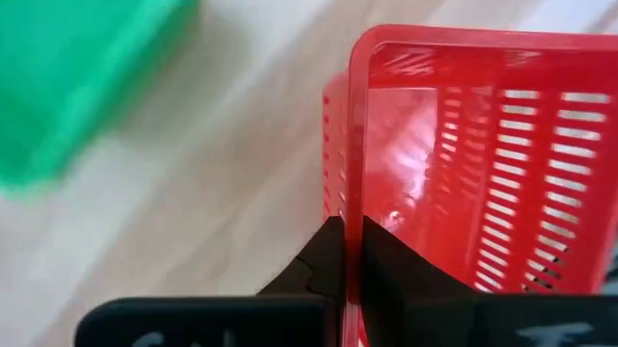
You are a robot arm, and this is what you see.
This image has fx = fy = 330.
How far apart are the point at column 90, row 82 and the point at column 534, row 110 in real space, point to point?
=> 22.3 cm
The point at column 325, row 112 and the point at column 534, row 110: which is further from the camera?
=> the point at column 325, row 112
distance camera the point at column 330, row 22
=> 18.5 cm
I'd like to know the distance between the point at column 325, row 112 and the point at column 499, row 207.
=> 10.6 cm
Find the distance between the point at column 90, row 82 and the camera.
=> 17.4 cm
What's the z-distance of the point at column 499, row 207 from the camera?
=> 17.2 cm
The point at column 293, row 265 is how far from the camera?
=> 7.1 cm
